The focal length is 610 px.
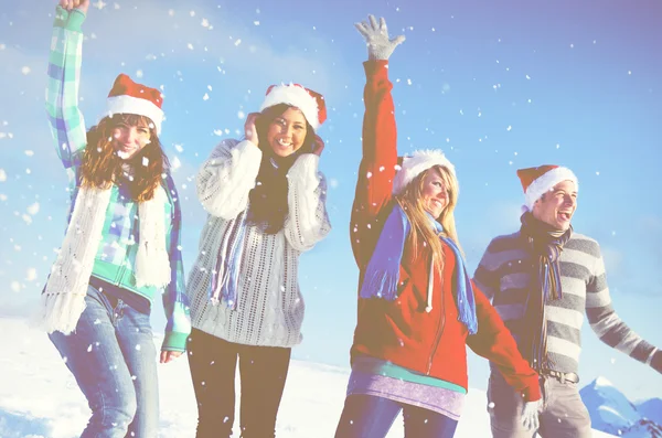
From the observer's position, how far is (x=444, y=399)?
2180mm

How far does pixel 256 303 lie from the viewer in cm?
250

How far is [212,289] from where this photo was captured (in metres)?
2.47

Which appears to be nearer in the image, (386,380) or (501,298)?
(386,380)

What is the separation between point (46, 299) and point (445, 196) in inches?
64.8

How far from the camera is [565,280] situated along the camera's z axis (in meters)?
2.89

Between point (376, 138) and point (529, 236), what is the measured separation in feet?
3.47

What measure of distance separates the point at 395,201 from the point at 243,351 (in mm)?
868

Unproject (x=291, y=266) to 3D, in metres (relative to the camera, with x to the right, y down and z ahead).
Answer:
(-0.17, 0.20, 2.61)

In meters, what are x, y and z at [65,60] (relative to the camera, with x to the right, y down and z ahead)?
(-1.07, -0.64, 2.43)

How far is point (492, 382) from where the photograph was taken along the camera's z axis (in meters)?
2.72

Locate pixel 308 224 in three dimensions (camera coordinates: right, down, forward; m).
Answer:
(-0.09, 0.02, 2.53)

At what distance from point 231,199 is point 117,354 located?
2.44 feet

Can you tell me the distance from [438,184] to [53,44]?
1.69m

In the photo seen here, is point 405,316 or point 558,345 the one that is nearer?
point 405,316

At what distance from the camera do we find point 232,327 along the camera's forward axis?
244 cm

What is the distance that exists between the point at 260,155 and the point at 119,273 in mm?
742

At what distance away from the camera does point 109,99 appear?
2.76 m

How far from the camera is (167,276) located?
2451 mm

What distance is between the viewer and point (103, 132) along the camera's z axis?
8.37ft

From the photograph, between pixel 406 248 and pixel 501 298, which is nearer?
pixel 406 248
